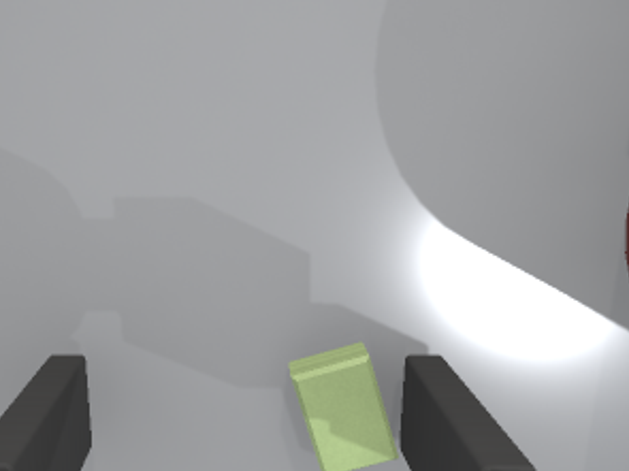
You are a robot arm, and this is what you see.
The estimated depth of the spot at pixel <619, 278> from the camera is 13 cm.
Looking through the camera, the block near <344, 410> is about 11 cm away.
From the spot at pixel <26, 1> to the block near <344, 410> it is 11 cm.
From where the picture was taken, the spot at pixel <312, 79> is about 11 cm away.
From the look of it, the spot at pixel <26, 1> is 10 cm from the camera.
distance from the spot at pixel <361, 442> to the spot at pixel <69, 137> is roughly 9 cm
